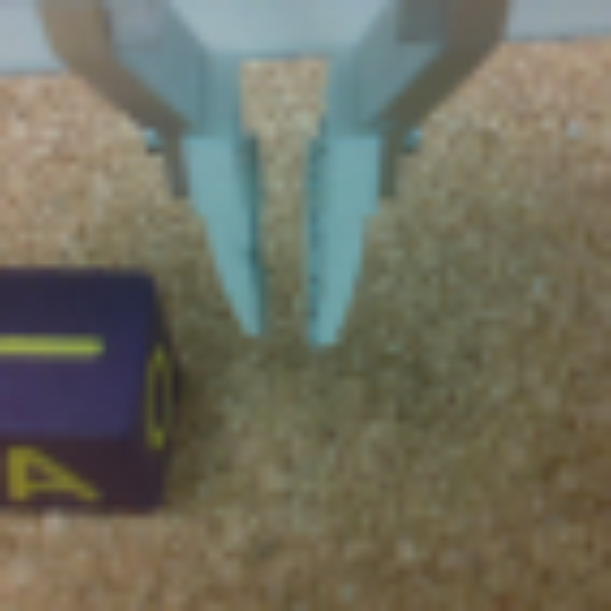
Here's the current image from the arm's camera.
farther object (pixel (245, 81) | pixel (314, 486)): pixel (245, 81)
depth of pixel (494, 408) (inches): 7.6
farther object (pixel (425, 365) | pixel (580, 73)): pixel (580, 73)
pixel (486, 417) or pixel (279, 124) farther away: pixel (279, 124)
Euclidean distance pixel (486, 417) to pixel (580, 73) (inches): 4.4
